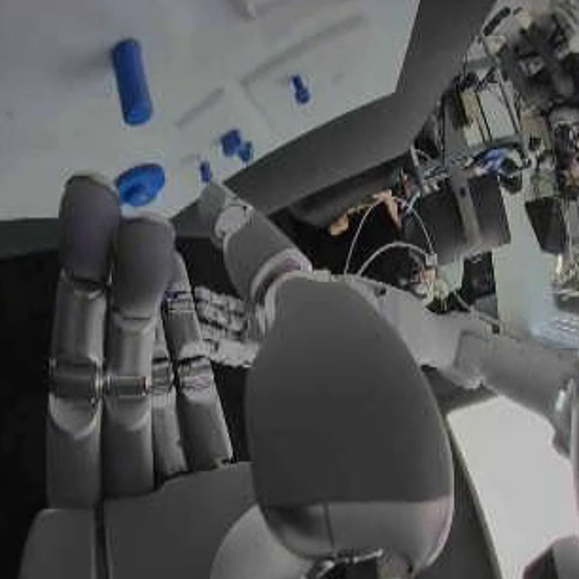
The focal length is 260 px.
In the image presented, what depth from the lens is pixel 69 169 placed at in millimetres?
159

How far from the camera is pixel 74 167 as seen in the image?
163mm

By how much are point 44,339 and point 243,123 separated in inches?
14.42

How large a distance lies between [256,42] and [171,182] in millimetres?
197

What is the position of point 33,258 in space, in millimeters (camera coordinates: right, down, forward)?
(-360, -47, 242)

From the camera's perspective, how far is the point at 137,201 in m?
0.240

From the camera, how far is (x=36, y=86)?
8.1 centimetres

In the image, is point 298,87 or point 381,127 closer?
point 298,87

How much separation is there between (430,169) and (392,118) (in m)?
1.001

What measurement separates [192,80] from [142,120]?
3.25 inches

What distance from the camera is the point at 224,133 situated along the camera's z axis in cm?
25.1

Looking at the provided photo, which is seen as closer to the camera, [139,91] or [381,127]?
[139,91]

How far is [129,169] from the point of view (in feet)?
0.716

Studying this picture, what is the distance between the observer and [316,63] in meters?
0.203

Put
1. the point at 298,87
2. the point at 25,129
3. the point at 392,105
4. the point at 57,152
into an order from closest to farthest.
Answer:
the point at 25,129, the point at 57,152, the point at 298,87, the point at 392,105

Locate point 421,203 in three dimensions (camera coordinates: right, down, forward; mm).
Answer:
(715, -372, 1288)

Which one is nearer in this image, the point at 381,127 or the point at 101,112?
the point at 101,112

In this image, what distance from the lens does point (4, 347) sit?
190 mm

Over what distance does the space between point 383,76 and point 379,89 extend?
30mm

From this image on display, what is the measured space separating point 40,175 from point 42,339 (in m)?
0.234

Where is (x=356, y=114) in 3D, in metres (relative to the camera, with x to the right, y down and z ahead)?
(0.109, -0.211, 0.358)

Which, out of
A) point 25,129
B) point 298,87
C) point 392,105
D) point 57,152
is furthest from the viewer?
point 392,105

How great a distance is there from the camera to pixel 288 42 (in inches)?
6.61
